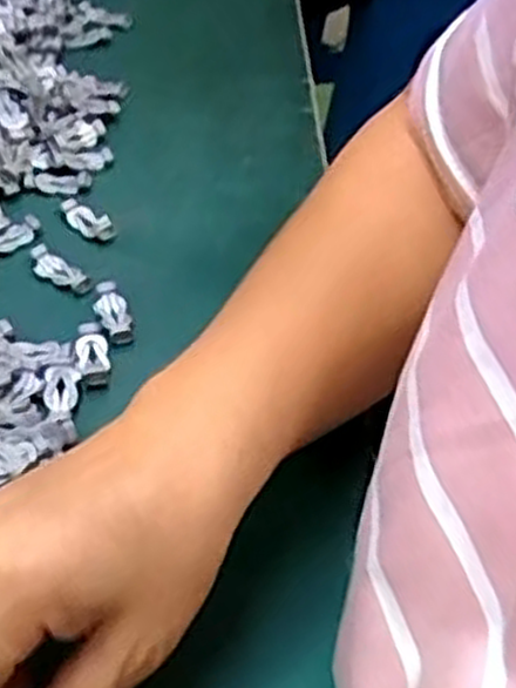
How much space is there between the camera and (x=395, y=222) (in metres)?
0.341

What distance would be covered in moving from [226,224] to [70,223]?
0.079 meters

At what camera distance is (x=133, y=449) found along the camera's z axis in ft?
0.904

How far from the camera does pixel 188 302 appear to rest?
43.5cm

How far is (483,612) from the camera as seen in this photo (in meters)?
0.231

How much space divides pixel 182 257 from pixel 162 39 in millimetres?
207

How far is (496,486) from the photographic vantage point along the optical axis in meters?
0.237

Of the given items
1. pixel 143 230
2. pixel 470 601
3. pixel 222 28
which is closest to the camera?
pixel 470 601

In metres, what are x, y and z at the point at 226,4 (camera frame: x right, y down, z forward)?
(-0.021, -0.214, 0.625)

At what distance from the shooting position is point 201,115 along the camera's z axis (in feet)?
1.802

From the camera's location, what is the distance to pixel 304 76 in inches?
22.61

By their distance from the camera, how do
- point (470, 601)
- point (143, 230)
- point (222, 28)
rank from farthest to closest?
point (222, 28) > point (143, 230) > point (470, 601)

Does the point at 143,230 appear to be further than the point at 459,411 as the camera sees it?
Yes

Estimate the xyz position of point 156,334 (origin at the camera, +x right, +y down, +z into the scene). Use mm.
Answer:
(-46, -3, 419)

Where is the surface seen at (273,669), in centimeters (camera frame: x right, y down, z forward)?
(0.6, 11.4, 30.9)

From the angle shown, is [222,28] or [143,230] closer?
[143,230]

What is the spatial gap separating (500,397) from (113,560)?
11.3 centimetres

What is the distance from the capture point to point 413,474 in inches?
10.11

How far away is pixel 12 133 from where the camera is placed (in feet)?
1.597

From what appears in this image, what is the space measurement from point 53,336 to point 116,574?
0.606ft

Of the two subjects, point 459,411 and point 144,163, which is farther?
point 144,163

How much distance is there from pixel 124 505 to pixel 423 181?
0.168 meters
